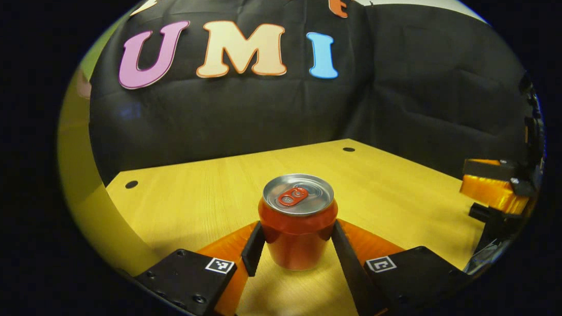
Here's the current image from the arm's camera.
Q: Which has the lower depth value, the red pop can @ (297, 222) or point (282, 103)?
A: The red pop can @ (297, 222).
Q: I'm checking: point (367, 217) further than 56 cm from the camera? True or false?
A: False.
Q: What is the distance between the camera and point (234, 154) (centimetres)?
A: 60.4 cm.
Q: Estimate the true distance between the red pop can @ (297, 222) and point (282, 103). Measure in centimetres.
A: 58.2 cm.
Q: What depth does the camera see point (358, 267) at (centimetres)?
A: 6.2 cm.
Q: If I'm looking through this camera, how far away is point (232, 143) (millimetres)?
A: 584 mm.
